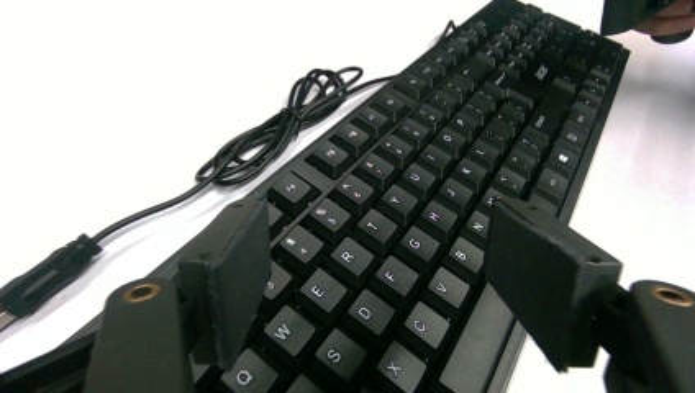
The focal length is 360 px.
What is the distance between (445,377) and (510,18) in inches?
12.06

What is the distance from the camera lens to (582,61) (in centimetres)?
28.5

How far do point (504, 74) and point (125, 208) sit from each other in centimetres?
24.8

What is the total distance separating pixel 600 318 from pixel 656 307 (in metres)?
0.01

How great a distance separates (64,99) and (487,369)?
260 millimetres

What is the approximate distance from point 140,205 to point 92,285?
0.04 metres

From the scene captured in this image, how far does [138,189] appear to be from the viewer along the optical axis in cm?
17.6

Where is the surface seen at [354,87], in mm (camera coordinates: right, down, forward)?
(5, -72, 236)

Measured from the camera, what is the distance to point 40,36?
24.1 cm

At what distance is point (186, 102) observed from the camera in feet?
0.72

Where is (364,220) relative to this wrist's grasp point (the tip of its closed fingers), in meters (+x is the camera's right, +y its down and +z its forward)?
(-0.002, 0.003, 0.043)

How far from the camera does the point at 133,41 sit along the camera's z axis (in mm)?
252

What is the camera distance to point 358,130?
19.0cm

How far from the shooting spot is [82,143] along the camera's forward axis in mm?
189

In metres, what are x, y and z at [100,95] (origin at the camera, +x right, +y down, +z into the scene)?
(-0.149, -0.061, 0.213)

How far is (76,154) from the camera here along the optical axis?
18.4cm

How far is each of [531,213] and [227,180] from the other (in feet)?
0.46

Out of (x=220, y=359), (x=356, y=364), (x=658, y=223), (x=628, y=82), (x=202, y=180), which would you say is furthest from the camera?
(x=628, y=82)

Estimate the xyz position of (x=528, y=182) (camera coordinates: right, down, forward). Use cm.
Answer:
(9.8, -0.8, 19.1)

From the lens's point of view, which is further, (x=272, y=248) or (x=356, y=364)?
(x=272, y=248)

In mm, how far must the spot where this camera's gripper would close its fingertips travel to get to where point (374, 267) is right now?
40

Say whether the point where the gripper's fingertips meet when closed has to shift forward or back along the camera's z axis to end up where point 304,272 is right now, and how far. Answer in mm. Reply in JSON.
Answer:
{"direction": "forward", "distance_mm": 27}

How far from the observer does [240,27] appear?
282 mm

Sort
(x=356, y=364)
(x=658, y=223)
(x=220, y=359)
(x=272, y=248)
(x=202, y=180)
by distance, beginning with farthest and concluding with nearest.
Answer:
(x=658, y=223), (x=202, y=180), (x=272, y=248), (x=356, y=364), (x=220, y=359)

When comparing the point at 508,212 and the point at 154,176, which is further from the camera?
the point at 154,176

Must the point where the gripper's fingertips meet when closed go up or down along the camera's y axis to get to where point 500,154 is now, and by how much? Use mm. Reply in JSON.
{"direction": "up", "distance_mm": 31}

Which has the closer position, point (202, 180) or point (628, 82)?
point (202, 180)
